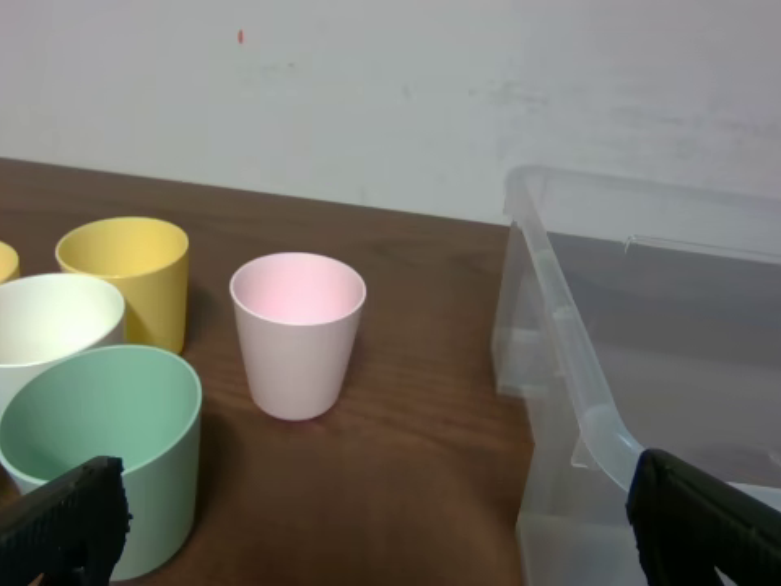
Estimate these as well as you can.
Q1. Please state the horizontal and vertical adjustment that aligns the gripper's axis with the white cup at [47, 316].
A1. Left 0.178 m / down 0.067 m.

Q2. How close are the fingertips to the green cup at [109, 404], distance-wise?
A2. Roughly 0.202 m.

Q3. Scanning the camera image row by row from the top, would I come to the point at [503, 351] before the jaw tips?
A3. Yes.

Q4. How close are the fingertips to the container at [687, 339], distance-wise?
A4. Roughly 0.411 m.

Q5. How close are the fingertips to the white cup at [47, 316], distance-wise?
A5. Roughly 0.265 m.

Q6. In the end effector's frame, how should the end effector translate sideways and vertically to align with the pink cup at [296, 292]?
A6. Left 0.046 m / down 0.077 m.

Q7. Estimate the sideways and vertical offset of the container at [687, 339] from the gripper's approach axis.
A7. Right 0.254 m / down 0.144 m.

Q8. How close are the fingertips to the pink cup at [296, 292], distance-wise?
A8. Roughly 0.253 m.

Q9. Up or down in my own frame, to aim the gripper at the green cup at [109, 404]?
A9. Down.

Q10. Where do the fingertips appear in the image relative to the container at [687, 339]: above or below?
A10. Below.

